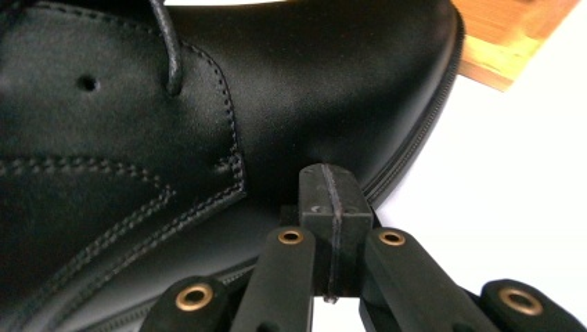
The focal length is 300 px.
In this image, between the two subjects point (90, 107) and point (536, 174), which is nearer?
point (90, 107)

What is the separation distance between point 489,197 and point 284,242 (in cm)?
10.4

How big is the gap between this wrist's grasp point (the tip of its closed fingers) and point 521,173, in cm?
9.4

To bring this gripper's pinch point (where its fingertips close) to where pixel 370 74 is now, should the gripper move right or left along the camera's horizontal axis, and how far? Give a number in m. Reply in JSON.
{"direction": "right", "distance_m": 0.023}

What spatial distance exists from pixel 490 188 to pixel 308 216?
98 mm

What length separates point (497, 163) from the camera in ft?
0.44

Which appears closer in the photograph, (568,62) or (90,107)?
(90,107)

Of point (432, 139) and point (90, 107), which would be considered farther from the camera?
point (432, 139)

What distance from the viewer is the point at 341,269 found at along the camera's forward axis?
8.0 centimetres

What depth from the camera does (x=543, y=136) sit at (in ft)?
0.46

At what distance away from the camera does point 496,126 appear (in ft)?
0.48

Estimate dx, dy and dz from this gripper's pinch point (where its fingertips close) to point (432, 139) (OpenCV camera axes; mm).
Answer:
(58, -19, 31)

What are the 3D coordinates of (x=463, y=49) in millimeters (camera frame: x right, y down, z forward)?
(92, -63, 162)

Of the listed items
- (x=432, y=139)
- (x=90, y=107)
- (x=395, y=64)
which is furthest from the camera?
(x=432, y=139)

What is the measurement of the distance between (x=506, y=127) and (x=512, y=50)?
4.8cm

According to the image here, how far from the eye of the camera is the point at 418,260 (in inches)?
2.45

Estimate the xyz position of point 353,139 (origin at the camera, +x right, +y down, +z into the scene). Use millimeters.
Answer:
(22, -9, 107)

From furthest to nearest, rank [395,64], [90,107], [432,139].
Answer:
[432,139], [395,64], [90,107]

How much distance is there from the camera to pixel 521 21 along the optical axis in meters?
0.17

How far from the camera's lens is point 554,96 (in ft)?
0.49

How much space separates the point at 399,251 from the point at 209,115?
0.189 feet

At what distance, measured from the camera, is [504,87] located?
0.504 feet

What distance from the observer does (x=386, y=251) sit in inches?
2.58

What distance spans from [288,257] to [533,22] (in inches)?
7.71

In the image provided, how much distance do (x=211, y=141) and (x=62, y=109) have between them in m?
0.04

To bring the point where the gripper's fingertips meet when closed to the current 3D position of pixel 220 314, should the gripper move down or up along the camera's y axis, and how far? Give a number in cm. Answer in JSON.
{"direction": "down", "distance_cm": 2.0}

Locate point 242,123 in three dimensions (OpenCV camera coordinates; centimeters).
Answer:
(-1.4, -1.2, 8.5)
